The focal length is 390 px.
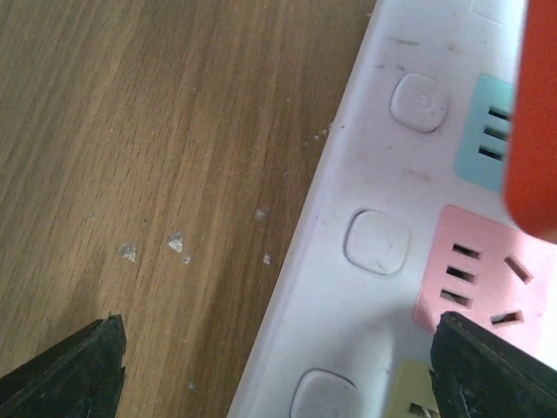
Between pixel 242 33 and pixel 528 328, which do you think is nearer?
pixel 528 328

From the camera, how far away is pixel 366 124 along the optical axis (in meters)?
0.107

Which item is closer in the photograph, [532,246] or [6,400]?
[6,400]

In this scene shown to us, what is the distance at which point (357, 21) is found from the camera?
14.7 cm

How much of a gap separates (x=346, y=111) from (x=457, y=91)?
3.3cm

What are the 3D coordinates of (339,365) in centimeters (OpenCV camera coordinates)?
(1.4, 3.8, 9.4)

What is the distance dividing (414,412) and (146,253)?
0.087 meters

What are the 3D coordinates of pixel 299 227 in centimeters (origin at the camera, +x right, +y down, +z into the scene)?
(0.6, 0.5, 10.7)

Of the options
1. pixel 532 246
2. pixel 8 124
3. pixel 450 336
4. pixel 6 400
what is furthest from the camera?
pixel 8 124

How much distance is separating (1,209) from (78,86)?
4.7 cm

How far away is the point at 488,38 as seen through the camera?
116 mm

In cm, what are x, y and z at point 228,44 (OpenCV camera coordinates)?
(-1.8, -6.0, 14.0)

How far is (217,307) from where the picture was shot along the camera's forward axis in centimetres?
12.3

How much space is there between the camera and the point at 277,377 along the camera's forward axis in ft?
0.302

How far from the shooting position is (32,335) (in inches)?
4.54

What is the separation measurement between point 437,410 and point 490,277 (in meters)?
0.036

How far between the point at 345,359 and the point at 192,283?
54 mm

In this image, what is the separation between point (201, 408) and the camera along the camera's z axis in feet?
0.383

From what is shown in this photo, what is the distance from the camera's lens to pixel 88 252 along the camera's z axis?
0.398 feet

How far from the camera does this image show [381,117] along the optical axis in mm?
107

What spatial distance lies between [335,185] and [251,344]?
5.7 cm

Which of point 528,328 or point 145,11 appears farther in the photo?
point 145,11

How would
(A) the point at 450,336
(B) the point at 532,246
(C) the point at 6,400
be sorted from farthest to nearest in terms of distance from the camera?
1. (B) the point at 532,246
2. (A) the point at 450,336
3. (C) the point at 6,400
